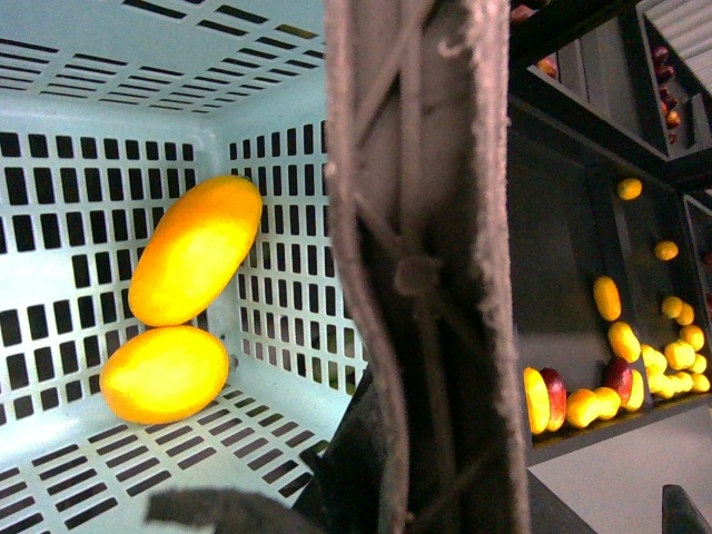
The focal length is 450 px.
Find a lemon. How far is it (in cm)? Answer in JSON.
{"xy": [164, 373], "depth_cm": 27.5}
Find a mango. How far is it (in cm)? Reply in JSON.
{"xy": [197, 251], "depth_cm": 27.1}
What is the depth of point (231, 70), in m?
0.234
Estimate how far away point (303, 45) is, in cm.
20.9
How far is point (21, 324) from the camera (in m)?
0.267
